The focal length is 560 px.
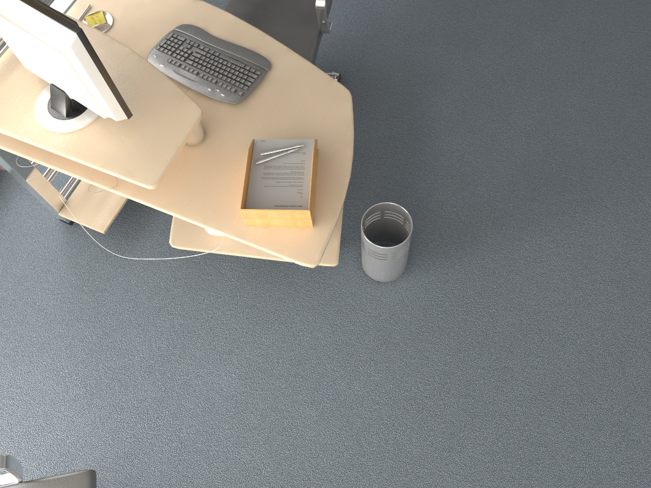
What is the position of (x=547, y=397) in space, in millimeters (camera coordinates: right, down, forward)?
(905, 626, 2297)

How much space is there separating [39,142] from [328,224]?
102 centimetres

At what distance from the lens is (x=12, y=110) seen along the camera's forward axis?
1972mm

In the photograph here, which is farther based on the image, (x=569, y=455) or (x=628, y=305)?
(x=628, y=305)

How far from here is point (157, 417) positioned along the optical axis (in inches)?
93.1

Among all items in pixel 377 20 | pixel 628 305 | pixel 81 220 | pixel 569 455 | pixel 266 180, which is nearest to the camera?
pixel 266 180

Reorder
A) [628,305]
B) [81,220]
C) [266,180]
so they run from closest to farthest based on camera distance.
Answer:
[266,180] → [628,305] → [81,220]

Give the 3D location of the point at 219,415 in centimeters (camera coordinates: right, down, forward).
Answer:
(-44, 72, 235)

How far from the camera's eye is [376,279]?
255 centimetres

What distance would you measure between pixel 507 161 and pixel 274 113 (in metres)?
1.29

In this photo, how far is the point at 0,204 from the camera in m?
2.87

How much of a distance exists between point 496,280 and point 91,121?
177 centimetres

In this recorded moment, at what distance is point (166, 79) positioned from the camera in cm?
199

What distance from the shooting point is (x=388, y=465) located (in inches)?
87.6

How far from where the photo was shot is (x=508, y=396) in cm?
231

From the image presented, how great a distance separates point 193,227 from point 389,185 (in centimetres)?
97

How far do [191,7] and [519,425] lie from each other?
217cm

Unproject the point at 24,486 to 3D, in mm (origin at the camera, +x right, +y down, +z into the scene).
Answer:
(-943, 760, 1766)

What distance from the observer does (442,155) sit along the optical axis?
111 inches

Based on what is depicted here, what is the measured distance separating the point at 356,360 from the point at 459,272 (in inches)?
24.3

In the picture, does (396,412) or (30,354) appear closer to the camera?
(396,412)

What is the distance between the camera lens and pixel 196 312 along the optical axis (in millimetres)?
2554

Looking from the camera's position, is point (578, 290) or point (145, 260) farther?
point (145, 260)
